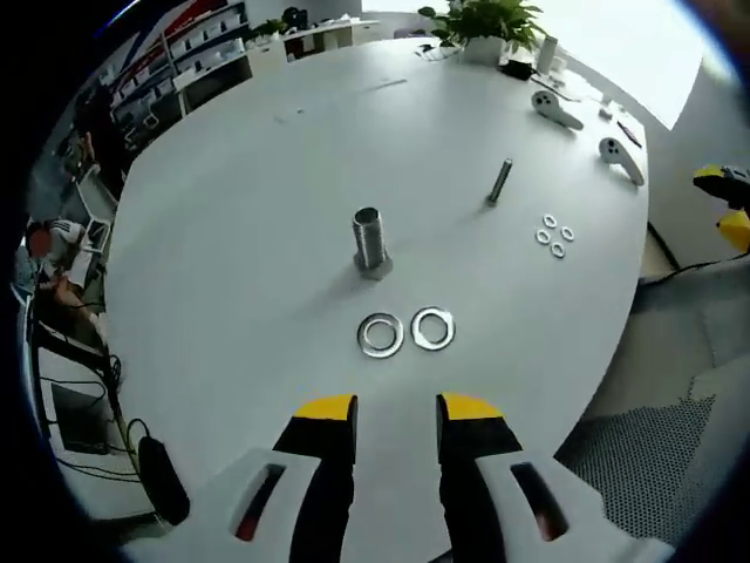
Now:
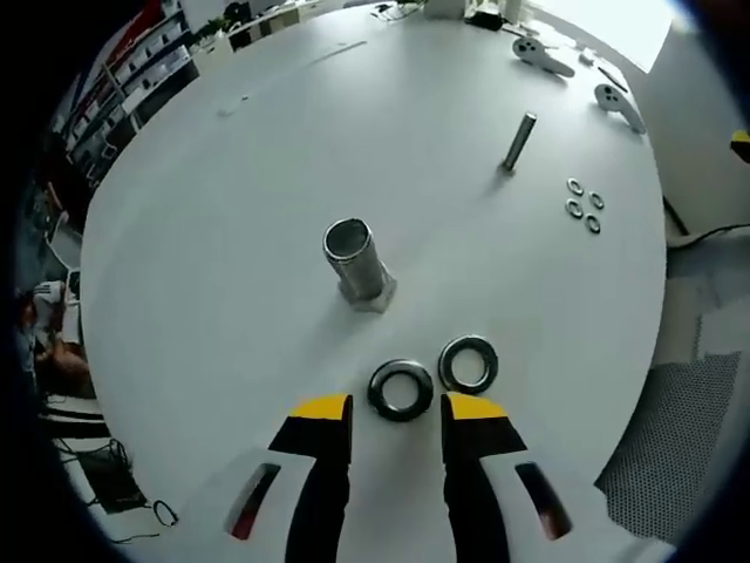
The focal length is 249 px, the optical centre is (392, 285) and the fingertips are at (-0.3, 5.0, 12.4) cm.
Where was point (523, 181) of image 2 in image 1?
[503, 211]
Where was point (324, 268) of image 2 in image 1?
[340, 245]
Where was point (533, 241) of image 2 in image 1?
[501, 255]
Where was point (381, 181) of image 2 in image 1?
[395, 195]
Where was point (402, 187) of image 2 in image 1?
[409, 201]
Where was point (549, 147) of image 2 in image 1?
[536, 187]
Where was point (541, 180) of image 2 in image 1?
[520, 212]
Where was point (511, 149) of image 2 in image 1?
[495, 185]
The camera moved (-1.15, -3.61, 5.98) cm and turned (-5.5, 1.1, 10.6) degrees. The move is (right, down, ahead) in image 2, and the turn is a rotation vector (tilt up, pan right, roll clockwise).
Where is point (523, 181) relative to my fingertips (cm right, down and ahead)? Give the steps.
Match in image 1: (503, 211)
Lens distortion: too large to triangulate
Depth by eye ≈ 16.9 cm
Right of the camera ≈ 10.6 cm
Down from the camera ≈ -8.5 cm
From the fingertips = (right, down, depth) - fingertips = (10.6, -8.5, 16.9) - (-0.3, 5.0, 12.4) = (10.9, -13.5, 4.5) cm
Between the fingers? no
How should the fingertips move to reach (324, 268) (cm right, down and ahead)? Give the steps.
Match in image 1: (340, 245)
Lens distortion: small
With the camera's turn undone = (340, 245) rotated by (5.5, -1.1, -10.6) degrees = (325, 231)
Parallax in y = 231 - 268 = -37 px
Pixels from centre = 231 - 285 = -54 px
Depth = (focal length * move down - pixels from centre * move ahead) / parallax = (249 * (-3.61) - (-54) * 5.98) / (-37) = (-898.89 - (-322.92)) / (-37) = -575.97 / (-37) = 15.6 cm
Right of the camera ≈ -4.5 cm
Down from the camera ≈ -1.2 cm
From the fingertips = (right, down, depth) - fingertips = (-4.5, -1.2, 15.6) - (-0.3, 5.0, 12.4) = (-4.2, -6.2, 3.2) cm
Between the fingers? no
